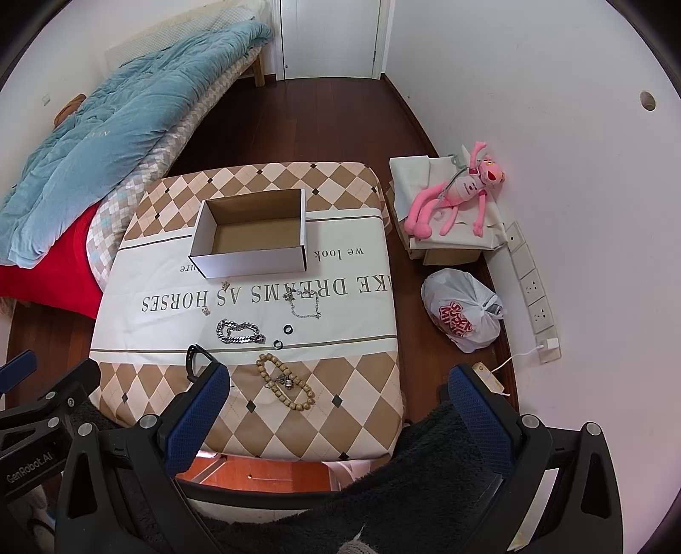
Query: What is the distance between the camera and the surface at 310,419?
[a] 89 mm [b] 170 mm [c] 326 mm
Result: [c]
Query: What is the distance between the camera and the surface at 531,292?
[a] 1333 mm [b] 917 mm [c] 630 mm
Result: [c]
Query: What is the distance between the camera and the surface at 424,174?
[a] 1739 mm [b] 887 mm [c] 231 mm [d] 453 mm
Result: [b]
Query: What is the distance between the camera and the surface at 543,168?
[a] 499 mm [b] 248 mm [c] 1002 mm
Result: [a]
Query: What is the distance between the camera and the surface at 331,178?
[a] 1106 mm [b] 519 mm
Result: [b]
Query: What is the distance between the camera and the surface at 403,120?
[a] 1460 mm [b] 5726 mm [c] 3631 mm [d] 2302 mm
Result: [a]
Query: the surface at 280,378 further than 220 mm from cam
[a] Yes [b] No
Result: [a]
